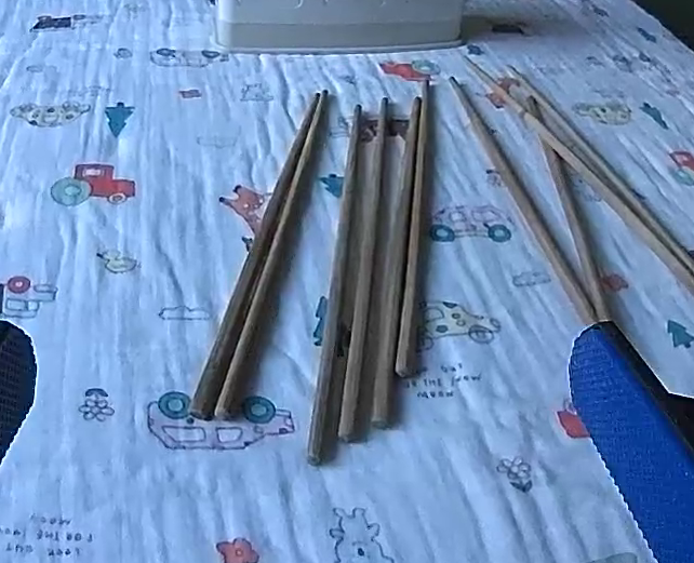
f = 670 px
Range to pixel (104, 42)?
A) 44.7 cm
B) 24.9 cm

A) 44.7 cm

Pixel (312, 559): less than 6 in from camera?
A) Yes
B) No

B) No

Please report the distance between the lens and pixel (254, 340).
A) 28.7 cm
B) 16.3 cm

A) 28.7 cm

